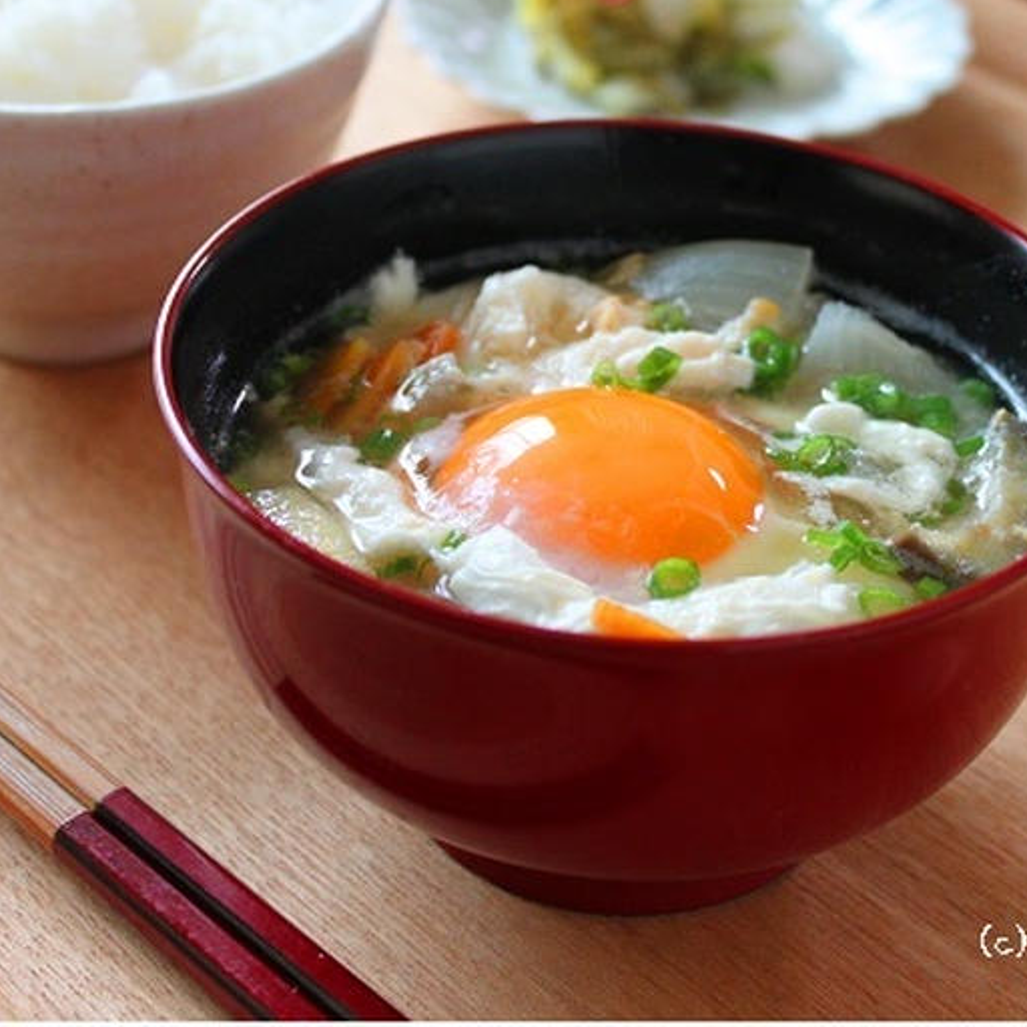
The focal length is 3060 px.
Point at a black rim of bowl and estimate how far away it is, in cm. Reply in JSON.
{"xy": [594, 640], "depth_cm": 34.5}
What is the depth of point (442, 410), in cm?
42.2
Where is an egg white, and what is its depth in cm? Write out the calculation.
Location: (564, 356)
Edges: (287, 434), (931, 506)
Span in pixels = √((931 − 287)² + (506 − 434)²) = 648 px
Real span ≈ 8.6 cm
Depth = focal length × real span ÷ span in pixels = 3060 × 8.6 ÷ 648 = 40.6 cm
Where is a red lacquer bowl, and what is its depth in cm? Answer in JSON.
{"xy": [604, 707], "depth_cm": 35.1}
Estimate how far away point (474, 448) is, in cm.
40.7
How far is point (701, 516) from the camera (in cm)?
39.4
